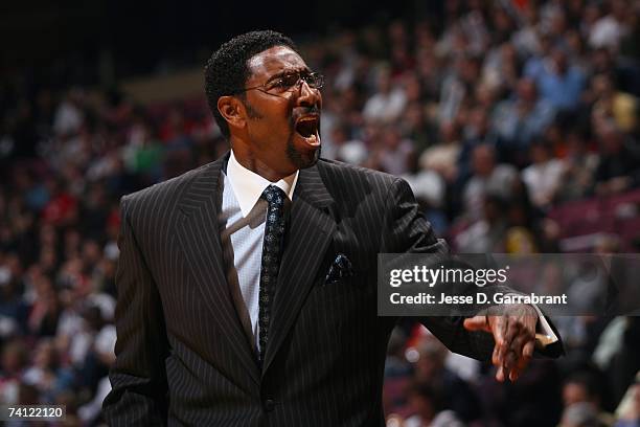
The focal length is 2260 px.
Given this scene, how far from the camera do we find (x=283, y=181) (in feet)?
15.5

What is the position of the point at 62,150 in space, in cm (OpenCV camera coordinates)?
(-307, -75, 2687)

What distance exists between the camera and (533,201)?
48.6 feet

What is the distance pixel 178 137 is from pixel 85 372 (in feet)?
29.3

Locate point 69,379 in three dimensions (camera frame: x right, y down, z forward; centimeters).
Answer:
(-175, 116, 1578)

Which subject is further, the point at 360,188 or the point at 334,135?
the point at 334,135

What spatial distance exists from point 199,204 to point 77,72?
2568 centimetres

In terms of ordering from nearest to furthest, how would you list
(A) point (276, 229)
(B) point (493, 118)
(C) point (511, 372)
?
(C) point (511, 372) < (A) point (276, 229) < (B) point (493, 118)

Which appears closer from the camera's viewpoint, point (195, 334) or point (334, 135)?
point (195, 334)

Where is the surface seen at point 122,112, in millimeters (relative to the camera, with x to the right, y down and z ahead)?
(-2384, -1220, 27328)

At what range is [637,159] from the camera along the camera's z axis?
47.6 ft

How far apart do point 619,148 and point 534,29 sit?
14.7 ft

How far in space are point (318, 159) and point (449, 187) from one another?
11702 mm

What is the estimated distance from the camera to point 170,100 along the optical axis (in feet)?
96.1

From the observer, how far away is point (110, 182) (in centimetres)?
2312

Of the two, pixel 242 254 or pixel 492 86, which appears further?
pixel 492 86

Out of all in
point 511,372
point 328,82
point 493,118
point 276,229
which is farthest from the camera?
point 328,82

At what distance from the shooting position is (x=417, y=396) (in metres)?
10.7

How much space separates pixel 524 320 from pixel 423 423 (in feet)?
22.3

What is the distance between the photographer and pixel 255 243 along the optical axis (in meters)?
4.60

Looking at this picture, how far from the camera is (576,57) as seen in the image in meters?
17.1

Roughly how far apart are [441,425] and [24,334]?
9.48 m

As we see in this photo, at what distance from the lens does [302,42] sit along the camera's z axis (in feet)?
93.6
